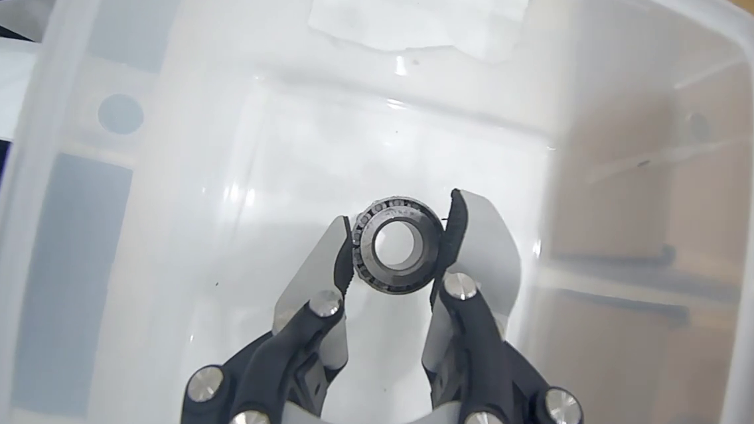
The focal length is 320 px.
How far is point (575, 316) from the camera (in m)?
0.144
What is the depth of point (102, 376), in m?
0.143
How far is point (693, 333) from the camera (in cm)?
9.3
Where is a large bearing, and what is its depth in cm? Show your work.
Position in the image: (408, 275)
Opposite edges: (386, 293), (403, 197)
Apparent span = √((403 - 386)² + (293 - 197)²) = 97 px
Actual span ≈ 3.7 cm
Distance from the camera = focal length × actual span / apparent span = 320 × 3.7 / 97 = 12.2 cm
